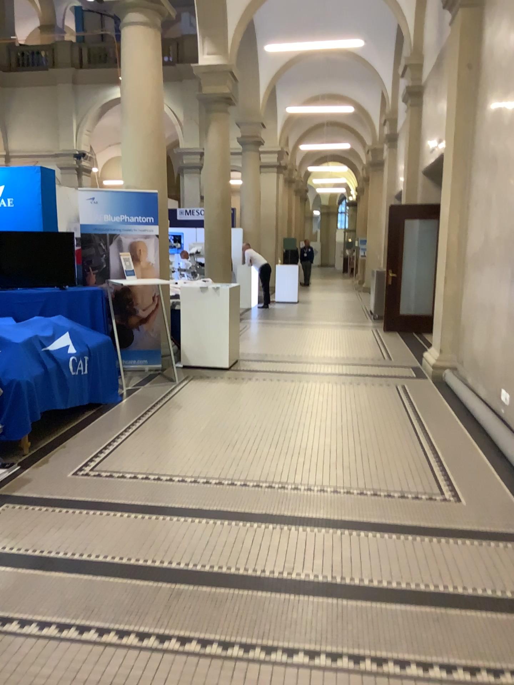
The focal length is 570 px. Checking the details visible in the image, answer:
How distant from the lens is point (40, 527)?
2951 mm

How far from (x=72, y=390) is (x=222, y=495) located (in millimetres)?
1725

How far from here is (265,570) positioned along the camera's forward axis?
8.61ft

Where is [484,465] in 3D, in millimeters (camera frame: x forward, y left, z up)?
(3943, -1589, -908)

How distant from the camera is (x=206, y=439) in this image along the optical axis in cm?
438

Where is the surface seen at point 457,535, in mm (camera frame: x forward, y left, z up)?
(2963, -1054, -1046)

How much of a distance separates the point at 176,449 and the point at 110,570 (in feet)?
5.18

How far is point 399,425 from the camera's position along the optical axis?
4723mm

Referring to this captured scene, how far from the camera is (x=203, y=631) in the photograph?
2178 millimetres

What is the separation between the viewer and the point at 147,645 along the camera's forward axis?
2102 mm

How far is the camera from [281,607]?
2.34 meters

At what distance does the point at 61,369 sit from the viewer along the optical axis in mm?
4340

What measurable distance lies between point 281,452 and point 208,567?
155 cm

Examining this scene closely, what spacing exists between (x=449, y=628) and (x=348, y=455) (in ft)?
6.17

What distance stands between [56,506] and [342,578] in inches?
64.7

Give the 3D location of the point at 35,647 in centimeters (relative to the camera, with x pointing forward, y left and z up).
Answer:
(207, 81, -114)

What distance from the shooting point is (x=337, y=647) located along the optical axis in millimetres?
2100
